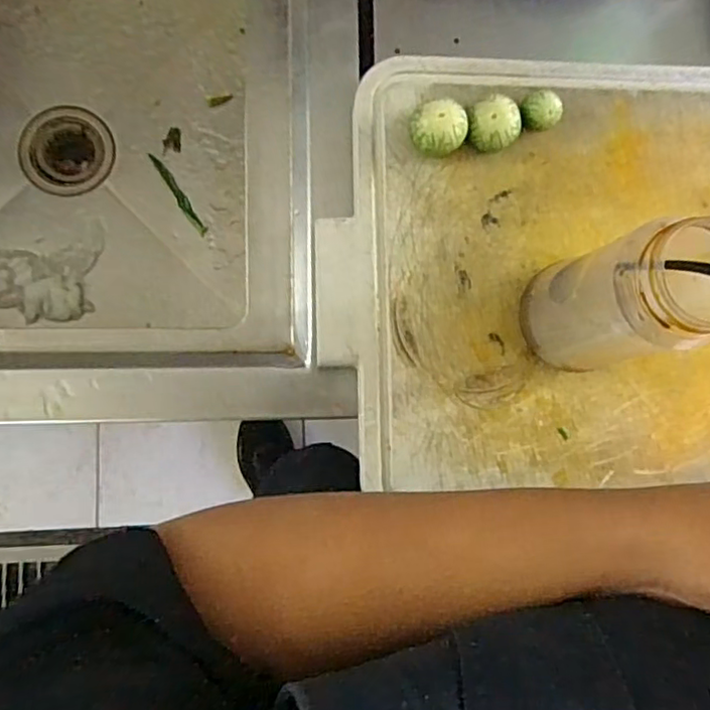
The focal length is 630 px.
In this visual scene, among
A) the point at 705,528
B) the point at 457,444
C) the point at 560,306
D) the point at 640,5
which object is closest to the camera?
the point at 705,528

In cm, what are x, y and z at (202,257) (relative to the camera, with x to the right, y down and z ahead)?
(-18.2, -11.8, 77.0)

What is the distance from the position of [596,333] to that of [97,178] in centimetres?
63.6

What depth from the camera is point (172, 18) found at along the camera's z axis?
0.770 m

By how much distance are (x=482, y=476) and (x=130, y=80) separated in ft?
2.082

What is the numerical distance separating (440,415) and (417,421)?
17 millimetres

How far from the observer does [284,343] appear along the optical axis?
483mm

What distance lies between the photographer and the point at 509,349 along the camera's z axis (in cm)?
45.5

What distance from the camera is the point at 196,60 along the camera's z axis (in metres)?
0.774

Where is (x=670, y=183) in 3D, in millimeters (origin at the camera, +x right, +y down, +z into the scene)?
(240, -130, 469)

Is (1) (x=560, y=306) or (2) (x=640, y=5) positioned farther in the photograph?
(2) (x=640, y=5)

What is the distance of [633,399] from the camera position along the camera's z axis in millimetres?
457

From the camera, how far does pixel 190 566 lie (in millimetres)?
271

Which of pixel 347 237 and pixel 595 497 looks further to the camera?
pixel 347 237

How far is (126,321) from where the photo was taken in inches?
30.01

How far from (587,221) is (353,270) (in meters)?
0.179

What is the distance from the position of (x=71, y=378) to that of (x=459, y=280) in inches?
11.26

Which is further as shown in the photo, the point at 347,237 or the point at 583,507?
the point at 347,237

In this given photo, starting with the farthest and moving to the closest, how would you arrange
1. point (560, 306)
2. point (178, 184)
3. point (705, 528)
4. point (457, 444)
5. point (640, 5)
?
point (178, 184) → point (640, 5) → point (457, 444) → point (560, 306) → point (705, 528)

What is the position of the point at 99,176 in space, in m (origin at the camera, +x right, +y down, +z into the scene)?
(-0.303, -0.212, 0.763)

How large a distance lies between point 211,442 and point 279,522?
3.363ft

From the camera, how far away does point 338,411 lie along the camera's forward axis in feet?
1.551

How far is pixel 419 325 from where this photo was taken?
17.78 inches
